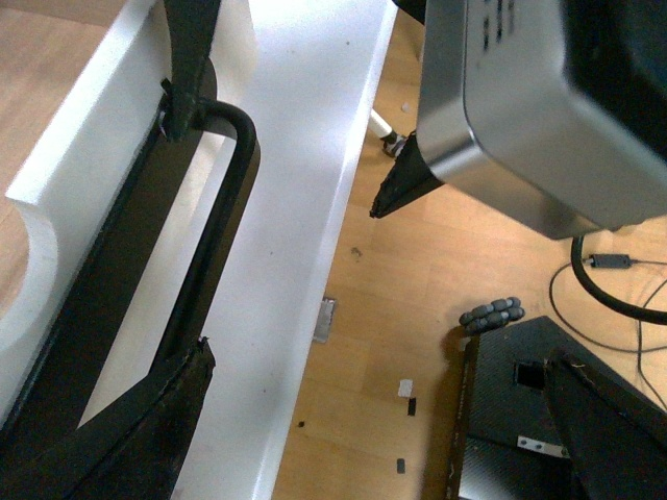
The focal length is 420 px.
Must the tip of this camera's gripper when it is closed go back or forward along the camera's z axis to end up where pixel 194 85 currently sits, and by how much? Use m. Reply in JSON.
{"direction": "forward", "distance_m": 0.029}

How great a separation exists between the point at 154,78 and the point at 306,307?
0.628 feet

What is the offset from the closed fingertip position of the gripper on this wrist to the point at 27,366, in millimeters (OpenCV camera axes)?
(-85, 6, 1)

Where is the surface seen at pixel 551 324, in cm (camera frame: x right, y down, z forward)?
(45.6, 14.3, 86.3)

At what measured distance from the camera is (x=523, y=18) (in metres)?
0.076

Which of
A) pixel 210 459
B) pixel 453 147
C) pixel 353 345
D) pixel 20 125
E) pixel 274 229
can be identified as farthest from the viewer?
pixel 353 345

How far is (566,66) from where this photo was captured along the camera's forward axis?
0.225ft

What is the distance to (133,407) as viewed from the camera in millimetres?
73

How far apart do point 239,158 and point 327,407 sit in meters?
0.923

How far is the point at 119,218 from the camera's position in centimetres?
12.2

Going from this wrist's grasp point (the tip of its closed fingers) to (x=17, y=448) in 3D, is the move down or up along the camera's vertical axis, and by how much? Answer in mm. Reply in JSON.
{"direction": "down", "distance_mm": 25}

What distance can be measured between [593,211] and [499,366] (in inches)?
32.56

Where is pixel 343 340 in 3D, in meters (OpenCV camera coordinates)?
(0.024, 0.207, 1.029)

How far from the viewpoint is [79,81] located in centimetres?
11.2

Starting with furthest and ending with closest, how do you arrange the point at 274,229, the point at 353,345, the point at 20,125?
1. the point at 353,345
2. the point at 274,229
3. the point at 20,125

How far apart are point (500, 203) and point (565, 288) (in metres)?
1.116

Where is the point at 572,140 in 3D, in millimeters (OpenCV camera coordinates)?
(44, -21, 76)

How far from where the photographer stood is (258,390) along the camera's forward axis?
273mm

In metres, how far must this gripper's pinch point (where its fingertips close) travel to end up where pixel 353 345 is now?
0.943

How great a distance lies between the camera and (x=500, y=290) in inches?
41.94

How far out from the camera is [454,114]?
0.284 feet

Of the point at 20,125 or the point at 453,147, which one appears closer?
the point at 453,147

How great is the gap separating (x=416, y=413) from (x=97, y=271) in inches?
37.46

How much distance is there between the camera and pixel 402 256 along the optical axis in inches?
43.53

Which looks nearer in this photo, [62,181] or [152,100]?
[62,181]

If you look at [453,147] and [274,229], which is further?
[274,229]

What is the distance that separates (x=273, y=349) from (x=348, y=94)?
229 mm
